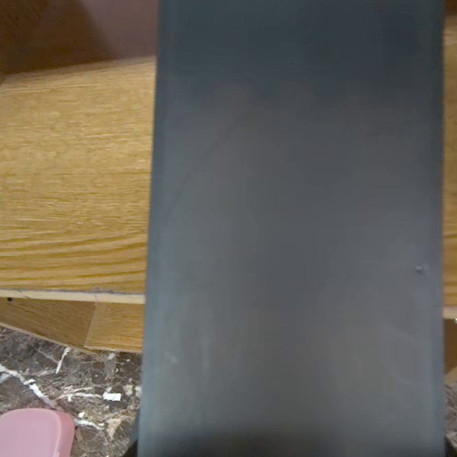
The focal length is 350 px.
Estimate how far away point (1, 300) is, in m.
0.244
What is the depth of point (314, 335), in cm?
7.9
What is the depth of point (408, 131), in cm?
7.9
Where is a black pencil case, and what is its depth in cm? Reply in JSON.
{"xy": [294, 188], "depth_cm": 8.0}
